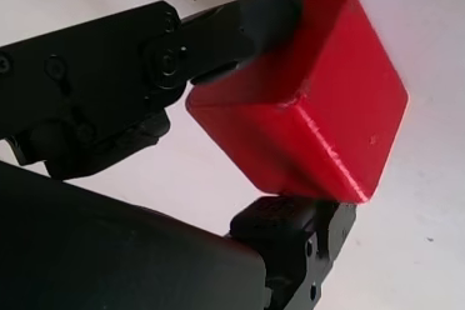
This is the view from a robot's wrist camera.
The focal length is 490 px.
The distance from the camera to the red block at [306, 120] is 12.6 cm.
The true width of the red block at [306, 120] is 5.9 cm.
